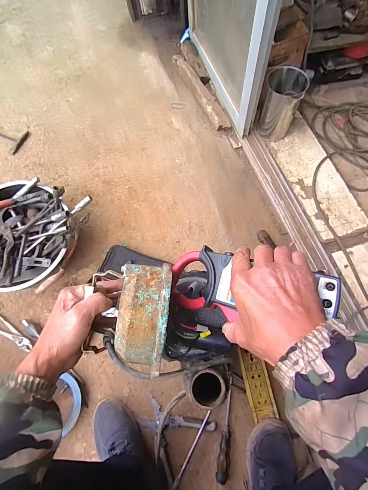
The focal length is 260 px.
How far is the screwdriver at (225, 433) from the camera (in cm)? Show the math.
Edges: (229, 388), (223, 485)
Real span across the line of sight ≈ 24.8 cm
Span in pixels = √((229 - 223)² + (485 - 388)²) = 97 px
Depth = focal length · real span / span in pixels = 260 · 24.8 / 97 = 66.5 cm
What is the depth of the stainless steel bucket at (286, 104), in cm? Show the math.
Edges: (295, 66), (262, 138)
Real span across the line of sight ≈ 29.5 cm
Span in pixels = √((295 - 262)² + (138 - 66)²) = 79 px
Depth = focal length · real span / span in pixels = 260 · 29.5 / 79 = 97.1 cm
